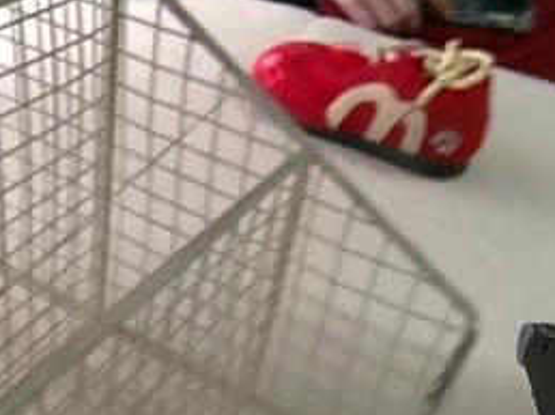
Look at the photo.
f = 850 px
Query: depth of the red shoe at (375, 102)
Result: 54.4 cm
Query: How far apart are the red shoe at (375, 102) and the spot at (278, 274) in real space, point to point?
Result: 27.4 cm
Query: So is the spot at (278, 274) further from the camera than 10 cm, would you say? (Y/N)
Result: Y
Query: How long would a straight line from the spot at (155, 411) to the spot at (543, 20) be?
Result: 86.8 cm
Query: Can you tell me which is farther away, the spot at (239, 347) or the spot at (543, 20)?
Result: the spot at (543, 20)
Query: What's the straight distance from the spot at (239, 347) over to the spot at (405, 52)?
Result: 29.1 cm
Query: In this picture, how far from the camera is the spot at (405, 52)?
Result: 55.8 cm
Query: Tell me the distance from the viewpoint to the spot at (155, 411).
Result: 32.7 cm
